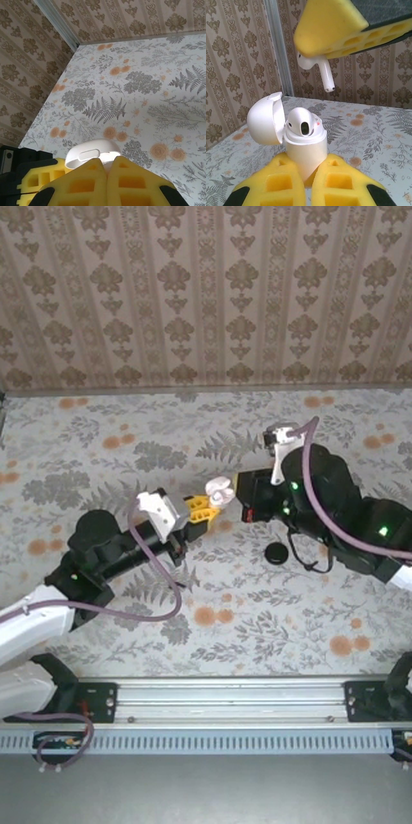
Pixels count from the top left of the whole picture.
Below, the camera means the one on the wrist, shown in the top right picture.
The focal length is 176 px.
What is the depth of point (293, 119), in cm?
8.0
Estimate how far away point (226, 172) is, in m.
0.46
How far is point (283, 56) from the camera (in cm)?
85.1
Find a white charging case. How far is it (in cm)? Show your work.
Pixel: (305, 150)
Endpoints: (255, 103), (324, 159)
Span in the image = √((324 − 255)² + (159 − 103)²) = 89 px
Real span ≈ 4.1 cm
Depth = focal length × real span / span in the image = 176 × 4.1 / 89 = 8.1 cm
